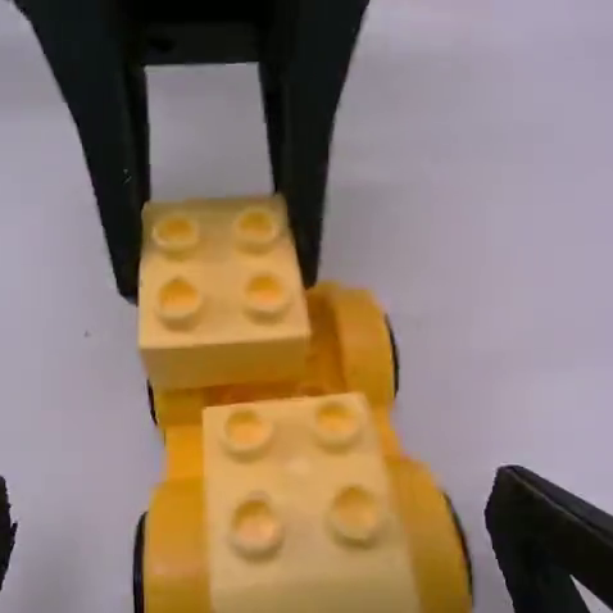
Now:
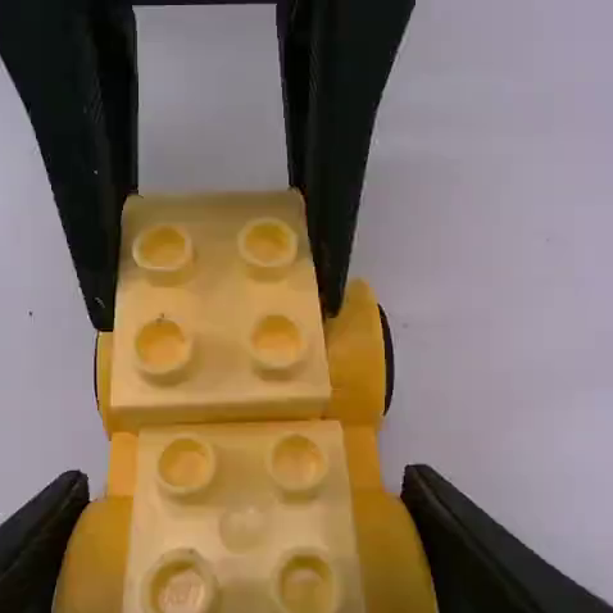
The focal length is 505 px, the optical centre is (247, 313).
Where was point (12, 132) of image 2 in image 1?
[40, 194]
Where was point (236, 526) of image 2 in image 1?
[293, 474]
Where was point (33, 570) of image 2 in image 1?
on the gripper
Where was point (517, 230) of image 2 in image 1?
[484, 254]
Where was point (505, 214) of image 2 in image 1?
[473, 242]
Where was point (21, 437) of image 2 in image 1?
[77, 448]
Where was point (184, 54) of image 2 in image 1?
[185, 122]
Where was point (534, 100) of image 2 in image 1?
[487, 149]
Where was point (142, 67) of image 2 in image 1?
[150, 134]
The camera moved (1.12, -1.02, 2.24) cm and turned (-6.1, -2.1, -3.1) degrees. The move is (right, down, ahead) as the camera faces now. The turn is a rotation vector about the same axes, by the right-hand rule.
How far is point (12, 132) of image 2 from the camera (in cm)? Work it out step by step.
Match in image 1: (40, 194)
Lens distortion: small
With the camera's turn undone = (40, 194) rotated by (6.1, 2.1, 3.1) degrees = (63, 127)
Shift in x = 63 − 12 = 51 px
Pixels from centre = 63 − 247 = -184 px
Depth = (focal length × move right − pixels from centre × move ahead) ÷ shift = (505 × 1.12 − (-184) × 2.24) ÷ 51 = (565.6 − (-412.16)) ÷ 51 = 977.76 ÷ 51 = 19.2 cm
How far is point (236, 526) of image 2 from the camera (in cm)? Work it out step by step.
Match in image 1: (293, 474)
Lens distortion: small
With the camera's turn undone = (293, 474) rotated by (6.1, 2.1, 3.1) degrees = (303, 420)
Shift in y = 420 − 526 = -106 px
Pixels from centre = 420 − 313 = 107 px
Depth = (focal length × move down − pixels from centre × move ahead) ÷ shift = (505 × (-1.02) − 107 × 2.24) ÷ (-106) = (-515.1 − 239.68) ÷ (-106) = -754.78 ÷ (-106) = 7.1 cm
